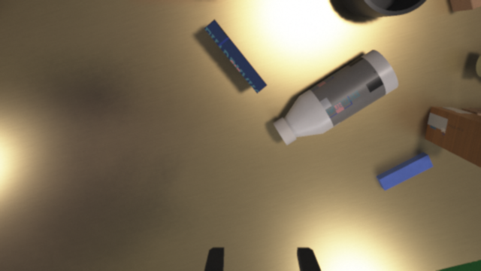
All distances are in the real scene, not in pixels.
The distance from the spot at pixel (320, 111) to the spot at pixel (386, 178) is 14.1 cm.
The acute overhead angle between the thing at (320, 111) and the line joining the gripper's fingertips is 33°.
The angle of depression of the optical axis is 75°.
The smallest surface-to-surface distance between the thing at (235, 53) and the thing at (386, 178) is 19.3 cm.
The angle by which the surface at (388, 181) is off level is 0°.
